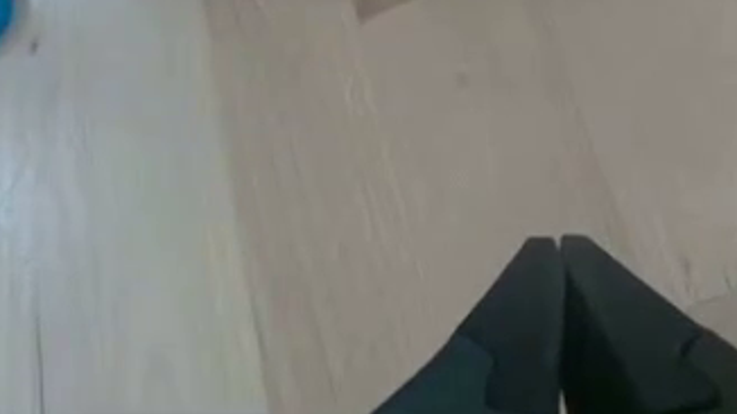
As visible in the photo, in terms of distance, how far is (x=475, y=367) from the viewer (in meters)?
0.067

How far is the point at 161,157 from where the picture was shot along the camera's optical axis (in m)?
0.220

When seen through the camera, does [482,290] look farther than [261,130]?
No

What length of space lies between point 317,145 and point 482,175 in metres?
0.047

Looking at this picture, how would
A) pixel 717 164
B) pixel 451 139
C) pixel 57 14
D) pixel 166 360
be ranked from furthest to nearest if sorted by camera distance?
pixel 57 14
pixel 166 360
pixel 451 139
pixel 717 164

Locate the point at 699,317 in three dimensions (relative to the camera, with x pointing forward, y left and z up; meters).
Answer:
(0.145, -0.068, -0.023)

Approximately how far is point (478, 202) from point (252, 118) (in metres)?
0.072

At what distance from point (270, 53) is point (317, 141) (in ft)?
0.110

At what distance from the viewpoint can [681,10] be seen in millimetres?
162

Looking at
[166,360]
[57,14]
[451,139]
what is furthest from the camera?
[57,14]

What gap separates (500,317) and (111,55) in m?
0.197

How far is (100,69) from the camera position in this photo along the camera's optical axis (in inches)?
9.49

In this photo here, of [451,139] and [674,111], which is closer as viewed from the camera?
[674,111]

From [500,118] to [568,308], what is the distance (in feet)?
0.327

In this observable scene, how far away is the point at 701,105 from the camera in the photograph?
15.5 centimetres

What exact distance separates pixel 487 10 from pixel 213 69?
0.272 ft

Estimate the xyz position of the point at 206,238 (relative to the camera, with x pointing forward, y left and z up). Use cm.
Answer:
(20.6, 4.2, -0.8)

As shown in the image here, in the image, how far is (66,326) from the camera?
21.9cm

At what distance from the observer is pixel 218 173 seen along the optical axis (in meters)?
0.210

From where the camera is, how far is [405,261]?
0.178 meters

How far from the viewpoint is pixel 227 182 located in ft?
0.682

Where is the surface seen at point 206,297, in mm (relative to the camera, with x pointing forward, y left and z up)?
(201, 41, -23)
